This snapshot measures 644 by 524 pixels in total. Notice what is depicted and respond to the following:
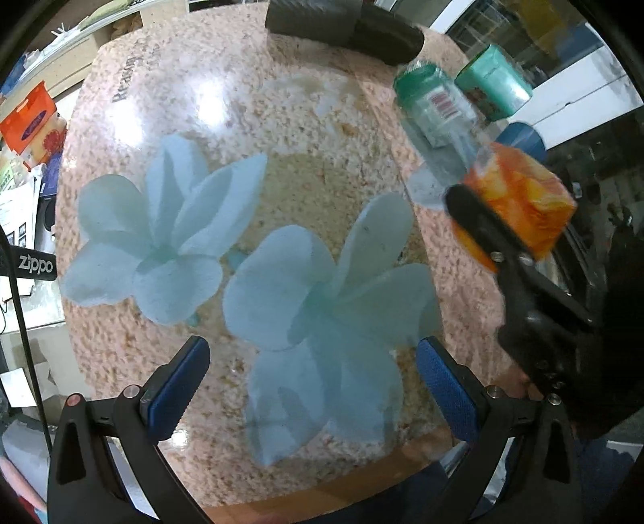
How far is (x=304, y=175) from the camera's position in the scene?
185 millimetres

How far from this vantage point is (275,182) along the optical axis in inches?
7.04

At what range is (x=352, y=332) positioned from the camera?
0.184m

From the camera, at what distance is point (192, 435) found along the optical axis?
146 millimetres

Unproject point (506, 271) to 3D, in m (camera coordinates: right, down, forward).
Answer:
(0.077, 0.001, 0.079)

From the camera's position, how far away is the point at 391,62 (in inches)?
8.47

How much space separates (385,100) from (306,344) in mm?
253

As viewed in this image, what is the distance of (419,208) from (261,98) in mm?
177

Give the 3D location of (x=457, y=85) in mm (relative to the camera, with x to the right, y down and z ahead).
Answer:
(216, -281, 256)

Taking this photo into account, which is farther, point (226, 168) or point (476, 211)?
point (226, 168)

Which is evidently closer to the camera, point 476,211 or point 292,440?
point 476,211

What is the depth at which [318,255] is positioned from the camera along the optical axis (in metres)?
0.182

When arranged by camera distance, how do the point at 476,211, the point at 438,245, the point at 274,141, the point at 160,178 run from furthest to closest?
the point at 438,245 > the point at 274,141 > the point at 160,178 > the point at 476,211

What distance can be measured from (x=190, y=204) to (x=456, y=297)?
247 mm

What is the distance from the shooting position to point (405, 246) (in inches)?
7.94

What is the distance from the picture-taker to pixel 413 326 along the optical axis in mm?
197

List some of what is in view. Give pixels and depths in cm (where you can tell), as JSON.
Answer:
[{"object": "flower-patterned tabletop", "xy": [281, 161], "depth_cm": 18.2}, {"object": "cup", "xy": [494, 82]}]

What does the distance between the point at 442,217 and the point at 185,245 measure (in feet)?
0.746
